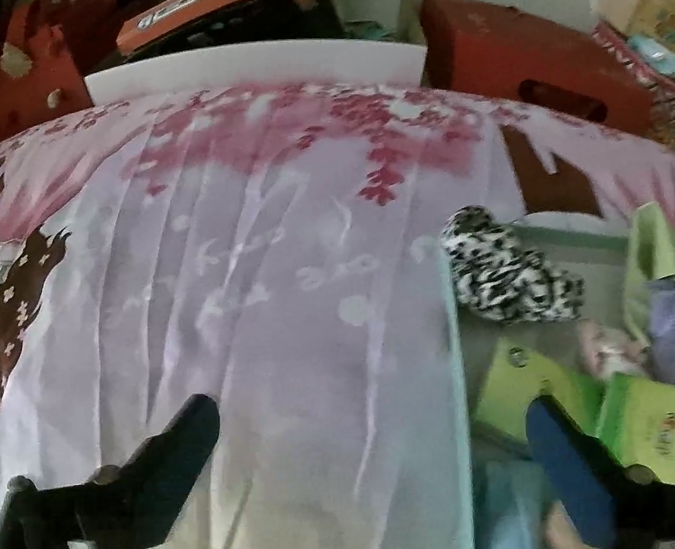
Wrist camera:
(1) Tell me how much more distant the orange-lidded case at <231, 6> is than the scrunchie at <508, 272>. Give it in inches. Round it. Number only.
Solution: 5
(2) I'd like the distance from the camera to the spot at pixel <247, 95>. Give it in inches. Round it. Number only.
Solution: 12
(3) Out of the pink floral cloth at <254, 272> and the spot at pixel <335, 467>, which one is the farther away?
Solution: pink floral cloth at <254, 272>
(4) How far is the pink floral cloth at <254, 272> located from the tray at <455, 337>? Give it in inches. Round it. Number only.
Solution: 5
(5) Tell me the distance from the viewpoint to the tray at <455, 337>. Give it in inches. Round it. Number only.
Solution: 6
